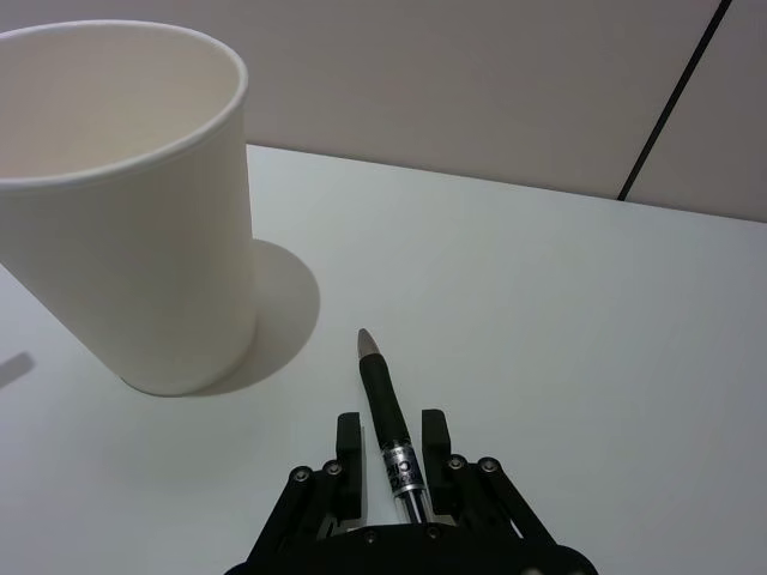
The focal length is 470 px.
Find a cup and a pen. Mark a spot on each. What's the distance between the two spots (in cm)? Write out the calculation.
Cup: pixel (126, 232), depth ≈ 12.7 cm
Pen: pixel (405, 478), depth ≈ 17.3 cm
Difference across the image ≈ 11.5 cm
Depth difference = 17.3 - 12.7 = 4.6 cm
Total distance = √(difference across the image² + depth difference²) = √(11.5² + 4.6²) = 12.4 cm
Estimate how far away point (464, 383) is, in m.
0.21
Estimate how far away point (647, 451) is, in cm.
19.5
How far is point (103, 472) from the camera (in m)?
0.18
